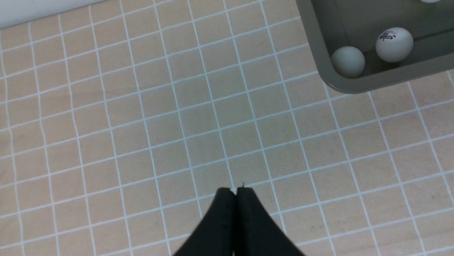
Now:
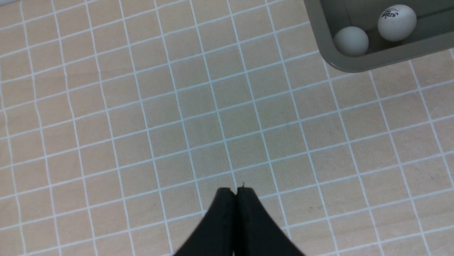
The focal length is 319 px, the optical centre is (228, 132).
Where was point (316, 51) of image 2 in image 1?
[315, 72]
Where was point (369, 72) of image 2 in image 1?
[368, 92]
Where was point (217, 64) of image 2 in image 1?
[219, 83]
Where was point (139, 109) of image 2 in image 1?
[142, 128]
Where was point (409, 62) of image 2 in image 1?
[407, 83]
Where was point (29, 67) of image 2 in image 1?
[35, 86]
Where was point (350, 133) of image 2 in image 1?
[350, 152]
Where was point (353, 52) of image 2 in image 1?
[350, 73]
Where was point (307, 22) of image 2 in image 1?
[306, 44]
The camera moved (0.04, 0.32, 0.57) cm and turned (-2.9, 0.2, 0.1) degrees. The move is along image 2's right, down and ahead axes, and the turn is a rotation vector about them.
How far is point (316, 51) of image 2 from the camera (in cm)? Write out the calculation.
Same point in image 1: (315, 72)
Lens distortion: small
With the camera's turn undone = (315, 72) rotated by (2.9, -0.2, -0.1) degrees = (315, 55)
Shift in y = 55 - 51 = 4 px, too small to triangulate
Depth by eye: about 40.1 cm
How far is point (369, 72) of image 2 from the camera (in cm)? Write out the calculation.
Same point in image 1: (368, 92)
Lens distortion: small
With the camera's turn undone = (368, 92) rotated by (2.9, -0.2, -0.1) degrees = (368, 75)
Shift in y = 75 - 72 = 3 px, too small to triangulate
Depth by eye: about 38.9 cm
